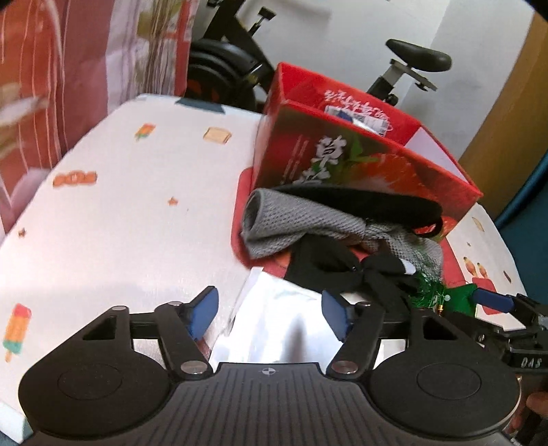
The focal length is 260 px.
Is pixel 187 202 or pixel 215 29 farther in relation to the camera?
pixel 215 29

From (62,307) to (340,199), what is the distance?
26.9cm

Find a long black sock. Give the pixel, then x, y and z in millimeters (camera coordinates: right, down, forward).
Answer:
(369, 202), at (100, -27, 243)

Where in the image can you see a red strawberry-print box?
(342, 165)

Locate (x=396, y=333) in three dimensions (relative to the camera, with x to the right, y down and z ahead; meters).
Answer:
(0.048, 0.040, 0.083)

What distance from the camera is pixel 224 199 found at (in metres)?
0.286

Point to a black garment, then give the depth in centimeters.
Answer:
(335, 270), 24.0 centimeters

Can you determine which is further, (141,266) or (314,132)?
(314,132)

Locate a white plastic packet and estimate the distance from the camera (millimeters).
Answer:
[274, 326], 203 millimeters

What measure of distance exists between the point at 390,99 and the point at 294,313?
2.836 feet

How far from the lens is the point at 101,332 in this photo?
2.81 inches

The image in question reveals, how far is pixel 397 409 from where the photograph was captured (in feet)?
0.127

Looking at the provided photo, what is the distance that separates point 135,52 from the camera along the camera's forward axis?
333 millimetres

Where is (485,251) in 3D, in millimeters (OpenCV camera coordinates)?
(482, 48, 418)

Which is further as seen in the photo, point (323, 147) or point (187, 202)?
point (187, 202)

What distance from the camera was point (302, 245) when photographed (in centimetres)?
24.0

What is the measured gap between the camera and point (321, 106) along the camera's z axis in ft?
1.335

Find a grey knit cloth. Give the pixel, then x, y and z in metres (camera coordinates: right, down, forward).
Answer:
[291,223], at (0.018, -0.006, 0.216)

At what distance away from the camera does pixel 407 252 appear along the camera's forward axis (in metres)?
0.277

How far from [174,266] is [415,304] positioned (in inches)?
10.09

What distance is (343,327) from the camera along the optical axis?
10.7 centimetres

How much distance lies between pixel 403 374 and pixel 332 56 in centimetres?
115.9

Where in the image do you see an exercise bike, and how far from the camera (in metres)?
(232,58), 0.675 metres
